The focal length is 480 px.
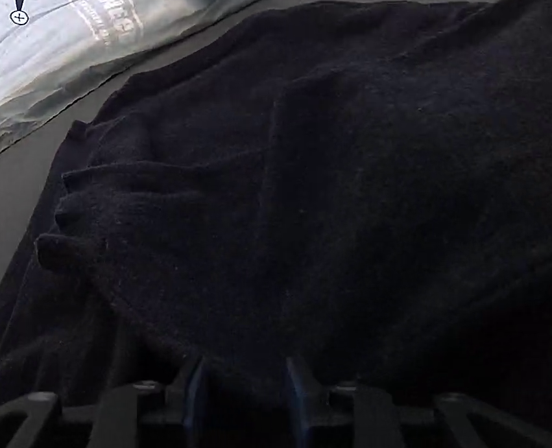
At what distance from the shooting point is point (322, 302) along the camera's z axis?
16.2 centimetres

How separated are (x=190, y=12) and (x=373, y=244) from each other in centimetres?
44.4

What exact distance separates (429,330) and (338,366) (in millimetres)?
34

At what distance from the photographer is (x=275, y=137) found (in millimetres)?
243

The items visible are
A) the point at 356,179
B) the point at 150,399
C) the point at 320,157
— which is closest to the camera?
the point at 150,399

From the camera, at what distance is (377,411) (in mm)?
84

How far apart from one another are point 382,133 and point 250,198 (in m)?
0.091

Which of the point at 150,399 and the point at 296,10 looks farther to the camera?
the point at 296,10

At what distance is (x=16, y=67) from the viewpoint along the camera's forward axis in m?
0.624

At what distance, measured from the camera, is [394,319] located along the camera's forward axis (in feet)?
0.485

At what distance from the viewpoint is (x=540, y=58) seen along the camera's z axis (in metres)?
0.178

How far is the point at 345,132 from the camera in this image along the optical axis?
216 millimetres

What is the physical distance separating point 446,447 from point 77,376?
0.190 meters

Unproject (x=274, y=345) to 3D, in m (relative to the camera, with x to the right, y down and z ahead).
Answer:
(0.000, 0.041, 0.161)

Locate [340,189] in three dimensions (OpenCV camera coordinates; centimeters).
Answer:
(2.6, -1.4, 19.8)

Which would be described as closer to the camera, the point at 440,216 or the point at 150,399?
the point at 150,399

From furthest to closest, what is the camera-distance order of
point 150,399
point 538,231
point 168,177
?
point 168,177
point 538,231
point 150,399

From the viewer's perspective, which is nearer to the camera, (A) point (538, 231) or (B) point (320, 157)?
(A) point (538, 231)

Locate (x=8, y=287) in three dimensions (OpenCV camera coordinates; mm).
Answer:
(-214, 50, 343)

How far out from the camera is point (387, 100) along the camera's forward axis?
0.670 ft

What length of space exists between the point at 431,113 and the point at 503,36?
7.7 cm

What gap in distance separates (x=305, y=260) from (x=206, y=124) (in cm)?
19.2

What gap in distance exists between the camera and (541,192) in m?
0.129
